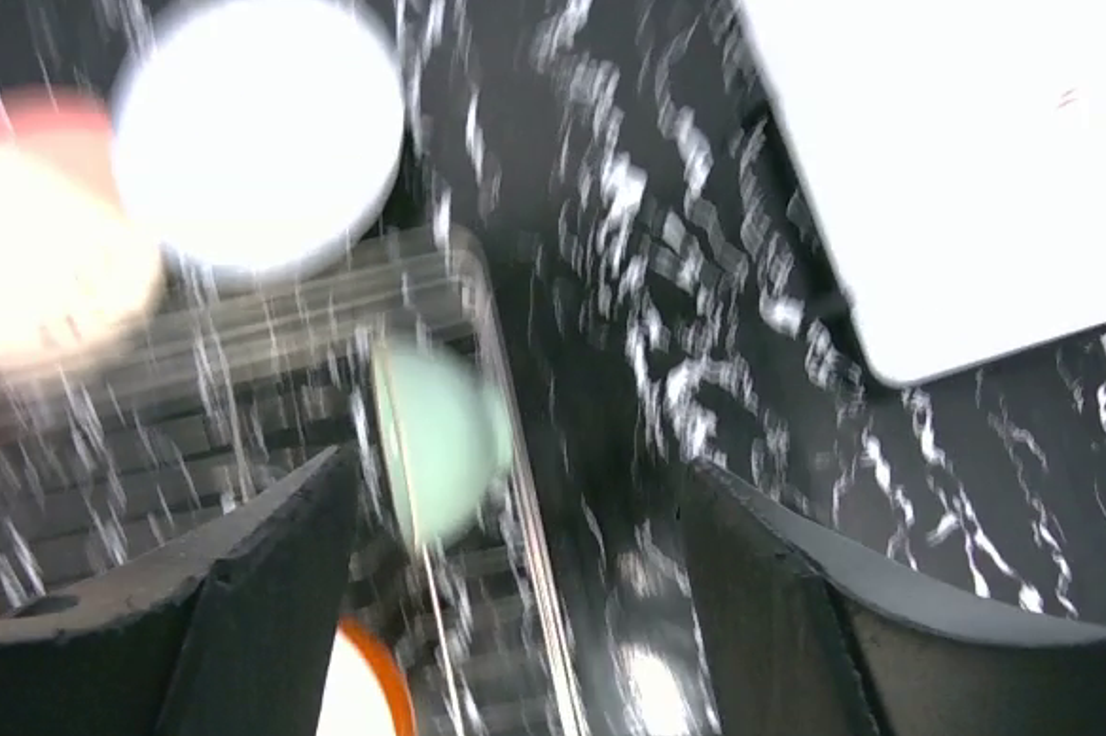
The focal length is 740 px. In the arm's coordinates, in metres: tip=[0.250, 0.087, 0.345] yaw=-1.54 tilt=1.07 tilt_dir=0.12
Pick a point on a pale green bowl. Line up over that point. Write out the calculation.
Pale green bowl: at (444, 419)
Spot straight below the gripper: (597, 509)
Offset right in the picture: about -0.069 m
Offset up in the picture: about 0.042 m
Picture right, in the arm's axes = (cos(yaw), sin(yaw)) = (cos(-1.54), sin(-1.54)) = (0.031, -1.000)
Picture up, in the arm's axes = (-sin(yaw), cos(yaw)) = (1.000, 0.031)
Move = offset right * picture right + offset up * picture up = -0.069 * (0.031, -1.000) + 0.042 * (1.000, 0.031) = (0.040, 0.070) m
New position = tip + move = (0.250, 0.087) + (0.040, 0.070) = (0.290, 0.157) m
Distance to move = sqrt(0.040^2 + 0.070^2) = 0.081 m
Lined up before moving (within 0.02 m)? 0.081 >= 0.02, so no
